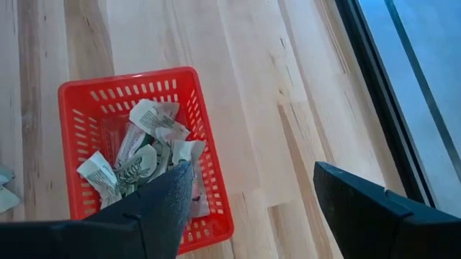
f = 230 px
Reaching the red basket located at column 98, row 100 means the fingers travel 13.7 cm left, 0.6 cm up and 11.4 cm forward.
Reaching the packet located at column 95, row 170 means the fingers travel 12.2 cm left, 4.0 cm down and 6.7 cm forward.
